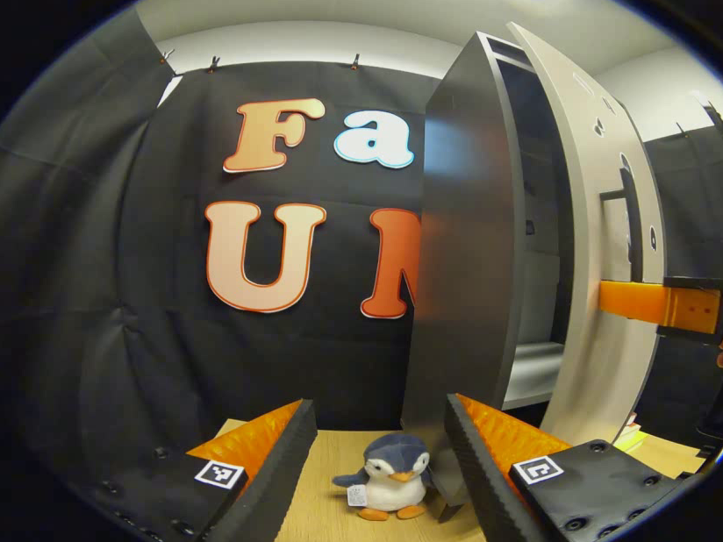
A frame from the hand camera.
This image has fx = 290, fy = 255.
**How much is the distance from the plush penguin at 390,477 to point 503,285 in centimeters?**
33.5 centimeters

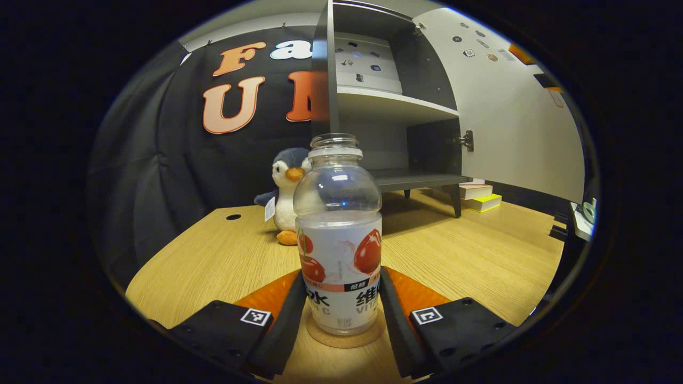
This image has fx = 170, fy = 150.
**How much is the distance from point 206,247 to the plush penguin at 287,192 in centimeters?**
26.2 centimeters

